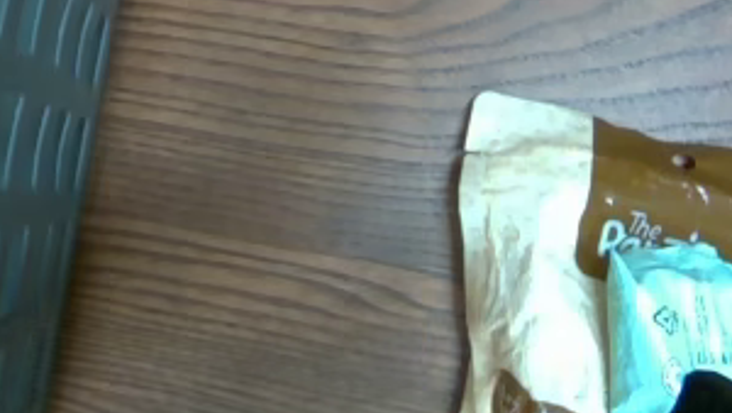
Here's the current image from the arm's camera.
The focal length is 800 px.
1. How far apart, point to point, are the surface at [613, 167] and the surface at [606, 301] in cm? Answer in JSON.
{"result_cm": 4.9}
2. How far apart, point to point, are the surface at [150, 69] and the surface at [564, 277] in cm? Answer in JSON.
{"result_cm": 17.6}
3. How far apart, point to point, are the surface at [703, 72] and the surface at [437, 340] in cm? Answer in JSON.
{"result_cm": 14.1}
4. Estimate the distance from the camera to the surface at [150, 69]. In cm, please. Answer in JSON.
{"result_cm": 31.3}
5. depth of the surface at [572, 399]
In cm, please. Answer in JSON.
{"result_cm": 26.7}
6. The surface at [437, 340] is how far from the camera in cm? Answer in JSON.
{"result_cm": 31.1}
